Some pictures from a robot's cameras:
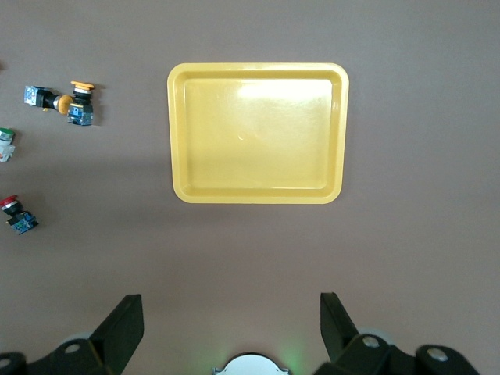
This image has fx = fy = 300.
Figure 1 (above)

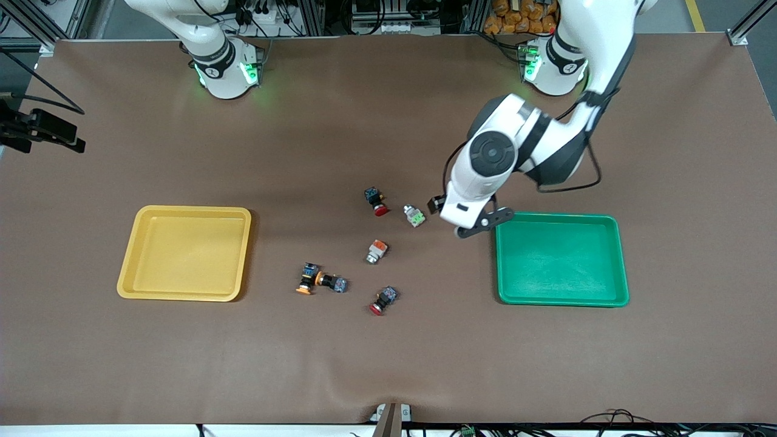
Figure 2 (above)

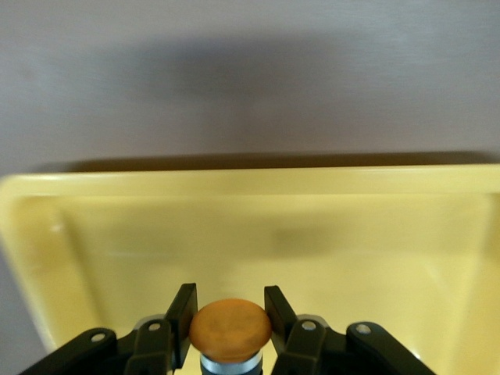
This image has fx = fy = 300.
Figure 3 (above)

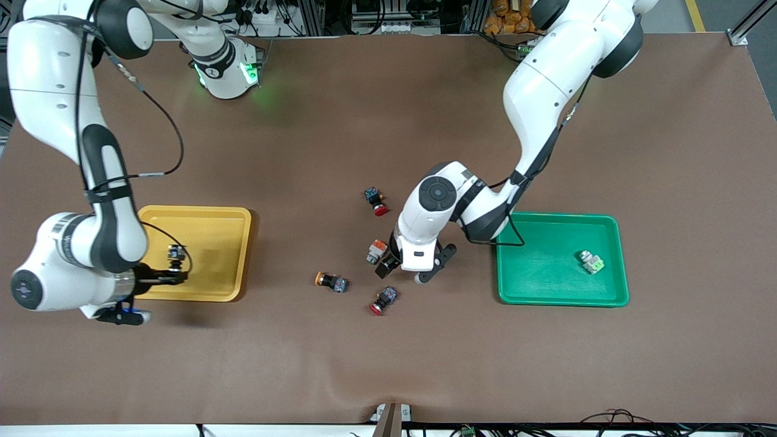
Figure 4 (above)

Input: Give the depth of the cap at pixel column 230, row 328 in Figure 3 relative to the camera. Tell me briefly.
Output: The depth is 127 mm.
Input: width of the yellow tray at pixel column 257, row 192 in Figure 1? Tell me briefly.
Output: 336 mm or so.
